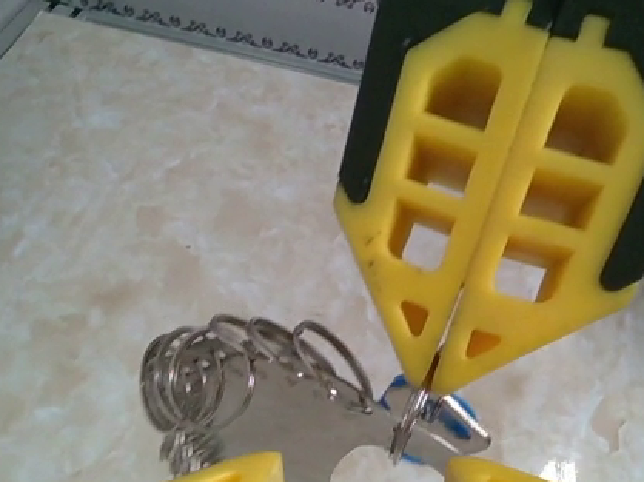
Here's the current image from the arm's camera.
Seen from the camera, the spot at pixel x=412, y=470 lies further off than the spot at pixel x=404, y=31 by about 33.6cm.
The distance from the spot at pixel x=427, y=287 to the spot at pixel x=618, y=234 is 3.1cm.
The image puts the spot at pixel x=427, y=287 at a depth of 10.1cm.
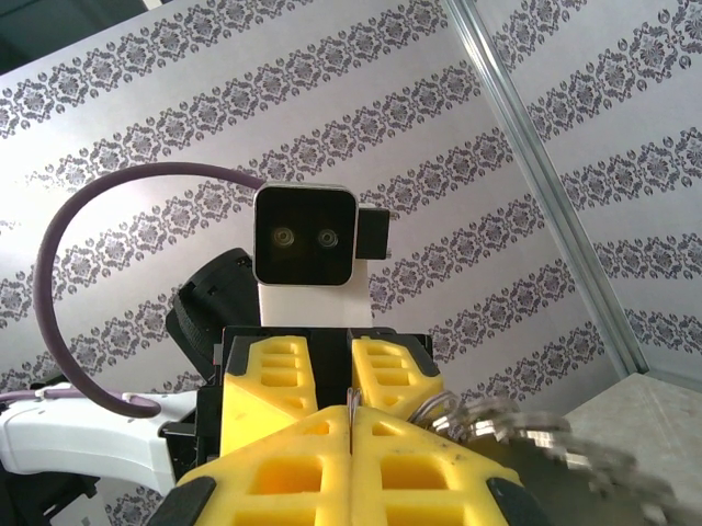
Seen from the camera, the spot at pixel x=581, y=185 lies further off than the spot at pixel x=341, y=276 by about 53.8cm.
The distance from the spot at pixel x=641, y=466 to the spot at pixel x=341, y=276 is 59.8cm.
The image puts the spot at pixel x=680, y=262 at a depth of 61.5cm.
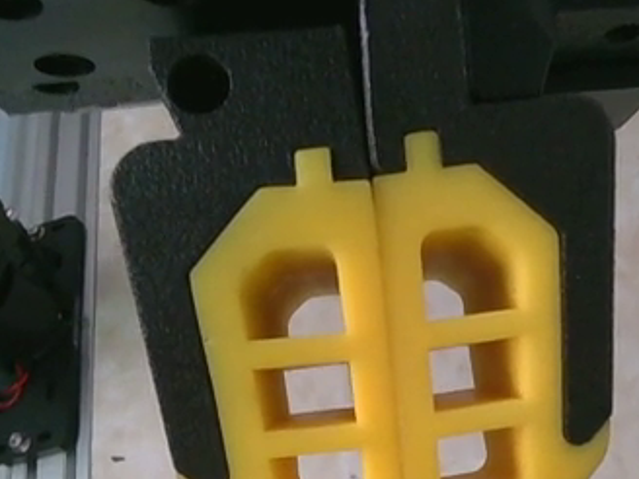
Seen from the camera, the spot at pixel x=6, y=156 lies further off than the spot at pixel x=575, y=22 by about 62.0cm.
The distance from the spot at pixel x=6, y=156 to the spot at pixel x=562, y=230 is 71.2cm.
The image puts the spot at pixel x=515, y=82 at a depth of 8.0cm.
